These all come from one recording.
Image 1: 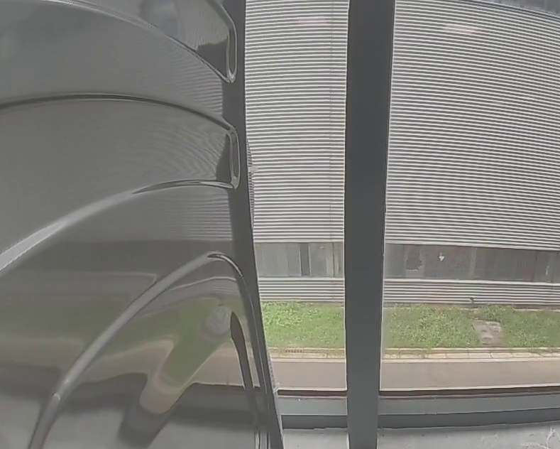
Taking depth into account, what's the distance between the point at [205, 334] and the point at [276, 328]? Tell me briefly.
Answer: Straight line: 61.0 centimetres.
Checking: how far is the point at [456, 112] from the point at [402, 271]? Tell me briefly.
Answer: Best guess: 34.9 centimetres.
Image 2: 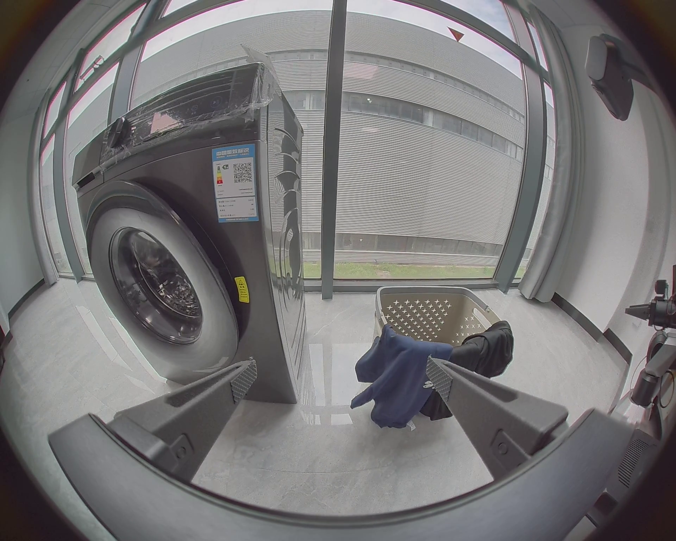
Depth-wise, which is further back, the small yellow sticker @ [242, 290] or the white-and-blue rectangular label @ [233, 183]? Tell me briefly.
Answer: Looks like the small yellow sticker.
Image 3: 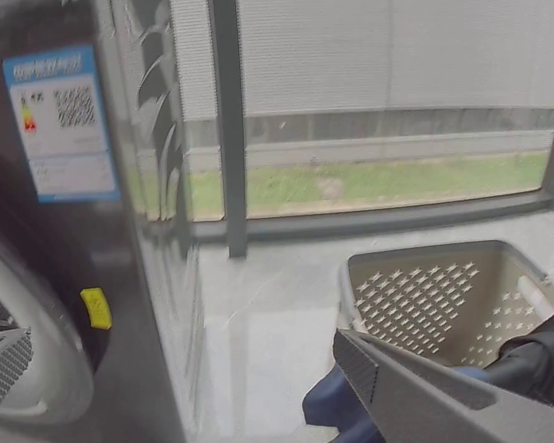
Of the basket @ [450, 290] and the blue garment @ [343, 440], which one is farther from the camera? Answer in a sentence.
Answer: The basket is farther.
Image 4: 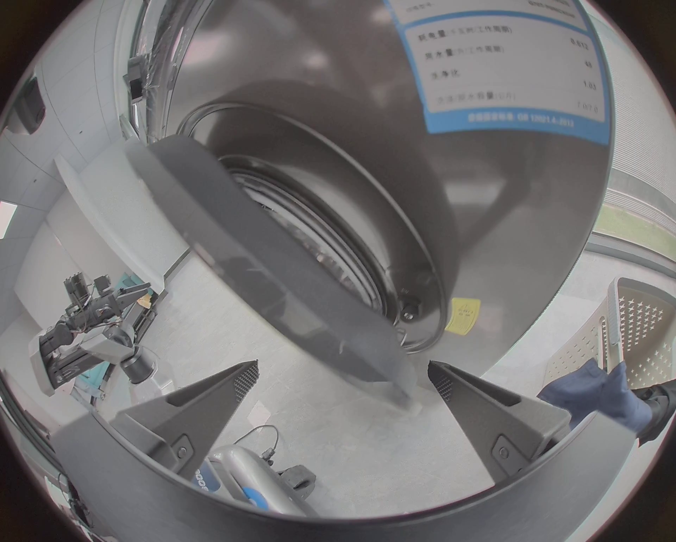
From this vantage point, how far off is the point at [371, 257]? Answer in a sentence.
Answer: It's roughly 12.7 centimetres from the lens.
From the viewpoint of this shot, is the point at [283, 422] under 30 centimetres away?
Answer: no
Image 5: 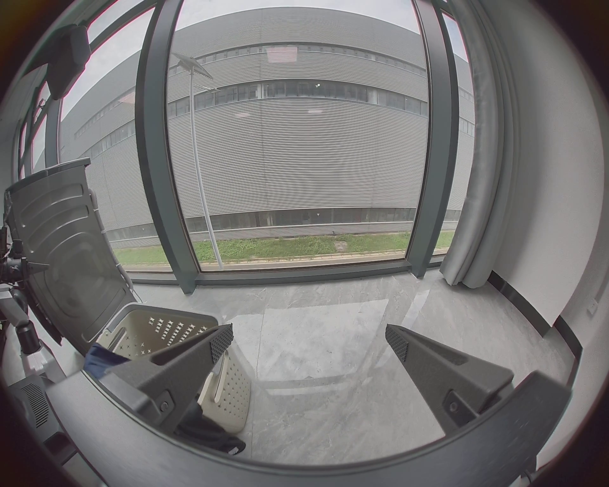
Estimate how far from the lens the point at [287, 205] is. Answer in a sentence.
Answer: The depth is 85.0 centimetres.
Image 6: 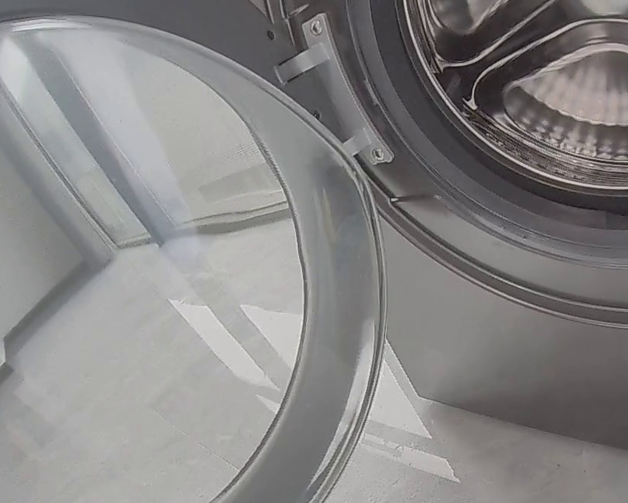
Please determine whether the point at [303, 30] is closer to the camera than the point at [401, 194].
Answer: yes
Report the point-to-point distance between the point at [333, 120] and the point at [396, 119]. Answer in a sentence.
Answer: The distance is about 5.3 centimetres.
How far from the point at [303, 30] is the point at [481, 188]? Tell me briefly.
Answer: Approximately 18.9 centimetres.
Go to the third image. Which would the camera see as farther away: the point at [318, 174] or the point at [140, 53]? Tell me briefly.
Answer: The point at [318, 174], by depth.
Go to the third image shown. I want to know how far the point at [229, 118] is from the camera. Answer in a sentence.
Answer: The depth is 82.3 centimetres.
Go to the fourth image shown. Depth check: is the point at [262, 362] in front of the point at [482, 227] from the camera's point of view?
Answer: no
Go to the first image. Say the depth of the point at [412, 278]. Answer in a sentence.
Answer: I'd estimate 76.6 centimetres.
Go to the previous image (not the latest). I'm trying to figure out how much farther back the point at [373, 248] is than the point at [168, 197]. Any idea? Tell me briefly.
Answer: Estimated 34.3 centimetres.
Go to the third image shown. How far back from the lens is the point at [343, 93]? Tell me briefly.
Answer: Roughly 101.5 centimetres from the viewpoint.
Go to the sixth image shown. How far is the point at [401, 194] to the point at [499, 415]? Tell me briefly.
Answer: Around 33.1 centimetres, point to point.
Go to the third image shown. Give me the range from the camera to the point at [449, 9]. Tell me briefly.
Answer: Close to 92.8 centimetres.
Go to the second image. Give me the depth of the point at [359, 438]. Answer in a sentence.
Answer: That's 43.7 centimetres.
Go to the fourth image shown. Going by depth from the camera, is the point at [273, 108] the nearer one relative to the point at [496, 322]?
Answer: yes
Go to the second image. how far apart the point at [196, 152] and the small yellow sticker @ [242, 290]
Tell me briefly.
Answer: ~23.5 centimetres
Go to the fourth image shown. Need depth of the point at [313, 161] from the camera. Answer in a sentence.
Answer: It's roughly 8.6 centimetres from the lens.
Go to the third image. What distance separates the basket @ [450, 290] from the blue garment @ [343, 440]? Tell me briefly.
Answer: ~38.9 centimetres
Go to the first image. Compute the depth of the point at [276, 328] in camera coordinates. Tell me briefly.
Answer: 83.9 centimetres, roughly.
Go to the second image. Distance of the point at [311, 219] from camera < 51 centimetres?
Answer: no
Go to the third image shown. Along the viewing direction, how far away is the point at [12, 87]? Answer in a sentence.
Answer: The depth is 15.1 centimetres.
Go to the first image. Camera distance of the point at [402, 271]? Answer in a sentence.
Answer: I'd estimate 76.7 centimetres.
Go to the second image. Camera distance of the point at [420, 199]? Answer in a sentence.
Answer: The camera is 102.0 centimetres from the point at [420, 199].
